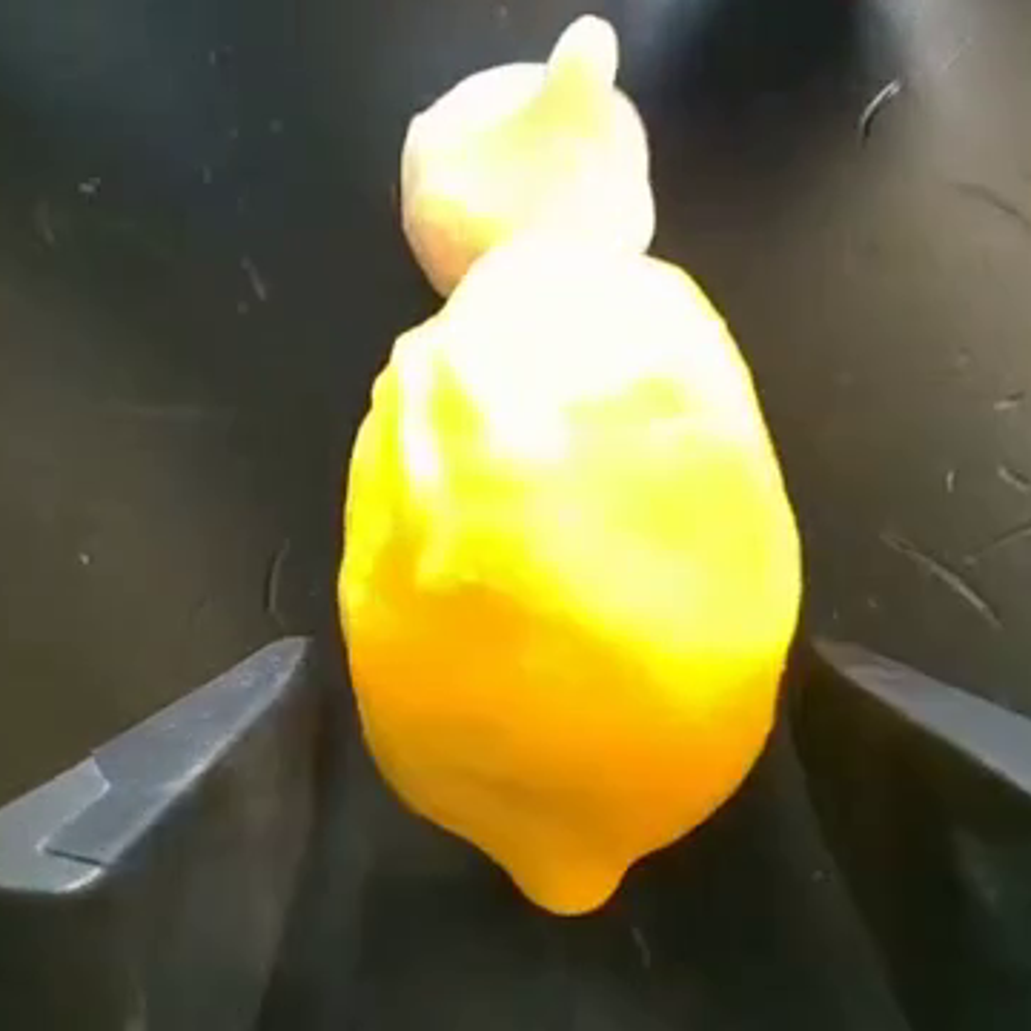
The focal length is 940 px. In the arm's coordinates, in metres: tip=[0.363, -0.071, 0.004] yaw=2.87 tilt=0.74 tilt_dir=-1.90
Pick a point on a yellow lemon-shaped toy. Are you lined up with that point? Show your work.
Yellow lemon-shaped toy: at (571, 645)
Going straight down, the gripper lands at: (573, 677)
Offset right in the picture ≈ -0.004 m
Offset up in the picture ≈ -0.003 m
Picture right, in the arm's axes = (cos(yaw), sin(yaw)) = (cos(2.87), sin(2.87)) = (-0.963, 0.268)
Picture up, in the arm's axes = (-sin(yaw), cos(yaw)) = (-0.268, -0.963)
Move = offset right × picture right + offset up × picture up = -0.004 × (-0.963, 0.268) + (-0.003) × (-0.268, -0.963) = (0.005, 0.002) m
Goal = tip + move = (0.363, -0.071) + (0.005, 0.002) = (0.368, -0.069) m
Length of the move = √(0.005² + 0.002²) = 0.005 m
Lined up (within 0.02 m)? 0.005 < 0.02, so yes
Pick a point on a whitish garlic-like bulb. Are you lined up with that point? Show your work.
Whitish garlic-like bulb: at (528, 144)
Going straight down, the gripper lands at: (573, 677)
Offset right in the picture ≈ -0.006 m
Offset up in the picture ≈ 0.066 m
Picture right, in the arm's axes = (cos(yaw), sin(yaw)) = (cos(2.87), sin(2.87)) = (-0.963, 0.268)
Picture up, in the arm's axes = (-sin(yaw), cos(yaw)) = (-0.268, -0.963)
Move = offset right × picture right + offset up × picture up = -0.006 × (-0.963, 0.268) + 0.066 × (-0.268, -0.963) = (-0.012, -0.065) m
Goal = tip + move = (0.363, -0.071) + (-0.012, -0.065) = (0.351, -0.136) m
Length of the move = √((-0.012)² + (-0.065)²) = 0.066 m
Lined up (within 0.02 m)? 0.066 ≥ 0.02, so no
